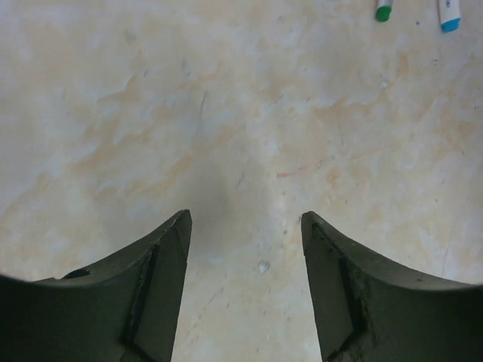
The blue marker at (450, 13): how far in front of the fingers, along the direction the hand points (meters)? Tell me briefly.
Something like 0.180 metres.
Is the green marker at (383, 15) on the gripper's right or left side? Tell me briefly.
Should be right.
Work out how far left or right the blue marker at (450, 13) is from the claw. Report lengths in meters. Answer in a sentence.
I'd say 0.165 metres right.
